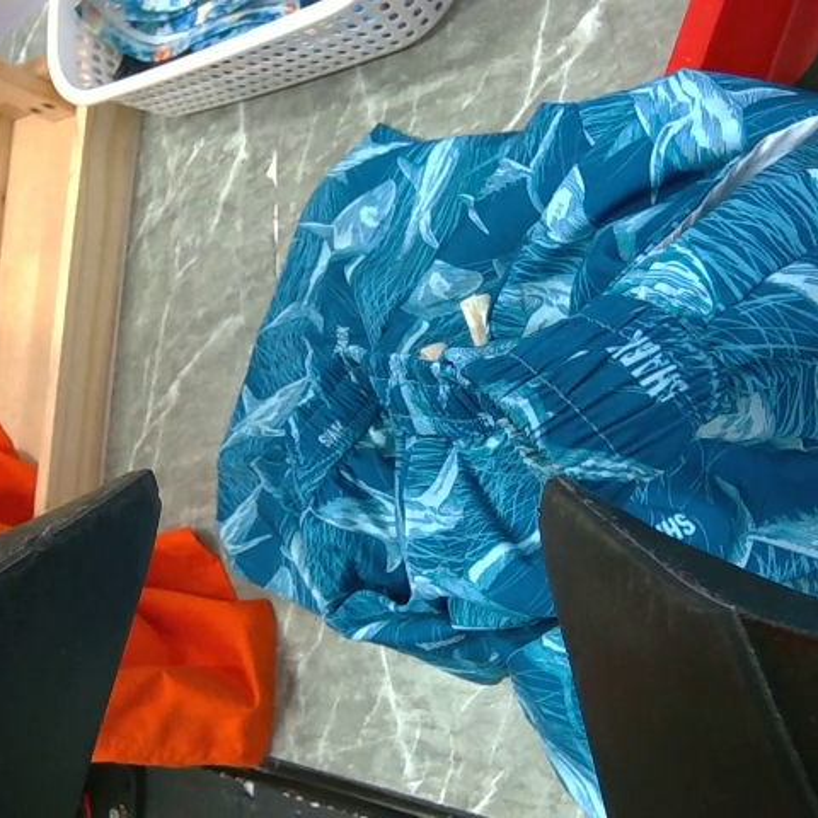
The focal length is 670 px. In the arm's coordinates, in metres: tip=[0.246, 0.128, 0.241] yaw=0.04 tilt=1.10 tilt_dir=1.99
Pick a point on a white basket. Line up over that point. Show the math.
White basket: pixel (333, 34)
Going straight down, the gripper lands at: (634, 482)
Offset right in the picture: about -0.145 m
Offset up in the picture: about 0.264 m
Picture right, in the arm's axes = (cos(yaw), sin(yaw)) = (cos(0.04), sin(0.04)) = (0.999, 0.040)
Picture up, in the arm's axes = (-sin(yaw), cos(yaw)) = (-0.040, 0.999)
Move = offset right * picture right + offset up * picture up = -0.145 * (0.999, 0.040) + 0.264 * (-0.040, 0.999) = (-0.155, 0.258) m
Target = tip + move = (0.246, 0.128) + (-0.155, 0.258) = (0.091, 0.386) m
Distance to move = sqrt((-0.155)^2 + 0.258^2) = 0.301 m
Already lined up (within 0.02 m)? 0.301 >= 0.02, so no
